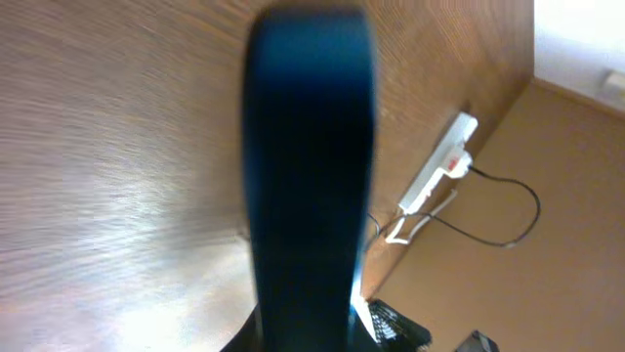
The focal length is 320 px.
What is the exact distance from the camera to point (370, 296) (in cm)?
102.1

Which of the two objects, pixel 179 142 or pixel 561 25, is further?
pixel 561 25

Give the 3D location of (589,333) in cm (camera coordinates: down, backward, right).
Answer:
(35.9, -71.8, 63.2)

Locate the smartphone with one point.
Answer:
[308,176]

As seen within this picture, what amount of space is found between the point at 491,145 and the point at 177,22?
0.913 meters

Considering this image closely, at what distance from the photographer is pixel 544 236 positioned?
782mm

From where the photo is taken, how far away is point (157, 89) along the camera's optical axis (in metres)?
0.167

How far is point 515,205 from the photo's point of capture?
826 millimetres

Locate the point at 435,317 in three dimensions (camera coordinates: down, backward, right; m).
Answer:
(0.411, -0.922, 0.357)

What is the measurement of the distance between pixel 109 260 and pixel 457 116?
1.799 feet

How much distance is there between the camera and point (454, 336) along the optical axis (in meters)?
0.888

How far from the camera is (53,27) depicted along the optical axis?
125 mm

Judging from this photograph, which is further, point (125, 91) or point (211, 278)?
point (211, 278)

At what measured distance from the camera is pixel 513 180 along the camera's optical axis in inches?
32.81

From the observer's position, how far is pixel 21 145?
0.139 meters

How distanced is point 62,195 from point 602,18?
653 mm

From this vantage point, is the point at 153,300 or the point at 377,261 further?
the point at 377,261

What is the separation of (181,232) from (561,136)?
0.907m
